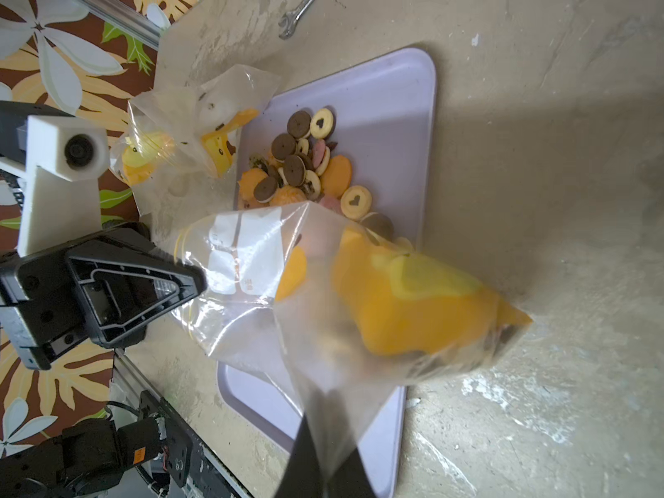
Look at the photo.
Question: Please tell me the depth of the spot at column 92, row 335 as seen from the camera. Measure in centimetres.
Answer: ~18.6 cm

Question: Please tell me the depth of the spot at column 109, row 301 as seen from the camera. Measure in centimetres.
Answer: ~18.5 cm

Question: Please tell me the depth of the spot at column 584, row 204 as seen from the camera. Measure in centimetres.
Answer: ~18.3 cm

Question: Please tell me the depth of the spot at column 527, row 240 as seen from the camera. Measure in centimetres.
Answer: ~19.9 cm

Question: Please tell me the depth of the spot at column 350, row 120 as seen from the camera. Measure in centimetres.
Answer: ~29.0 cm

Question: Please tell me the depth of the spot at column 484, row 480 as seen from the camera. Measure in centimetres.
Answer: ~20.6 cm

